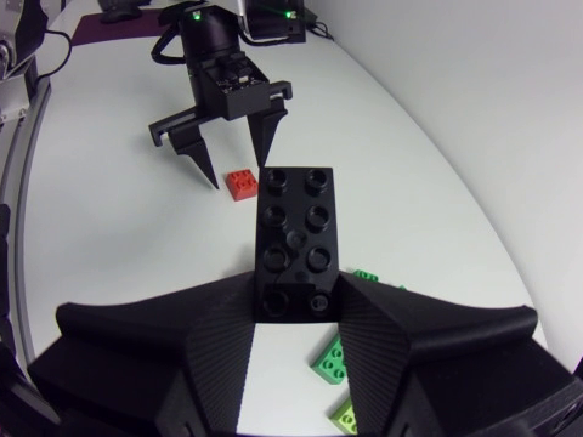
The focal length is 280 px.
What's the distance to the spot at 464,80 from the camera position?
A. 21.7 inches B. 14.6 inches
A. 21.7 inches
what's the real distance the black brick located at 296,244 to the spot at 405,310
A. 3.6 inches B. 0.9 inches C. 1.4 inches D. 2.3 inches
D. 2.3 inches
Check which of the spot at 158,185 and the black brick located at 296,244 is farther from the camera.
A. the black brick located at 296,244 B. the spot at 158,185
B. the spot at 158,185
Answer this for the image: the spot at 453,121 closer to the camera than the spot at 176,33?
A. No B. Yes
A. No
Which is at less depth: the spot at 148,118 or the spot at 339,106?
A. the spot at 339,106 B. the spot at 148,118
B. the spot at 148,118
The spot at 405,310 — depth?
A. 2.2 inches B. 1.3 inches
A. 2.2 inches
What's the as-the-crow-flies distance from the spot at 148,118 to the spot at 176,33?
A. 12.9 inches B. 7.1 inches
B. 7.1 inches
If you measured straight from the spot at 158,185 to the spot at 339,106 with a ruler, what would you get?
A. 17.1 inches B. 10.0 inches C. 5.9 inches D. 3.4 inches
A. 17.1 inches
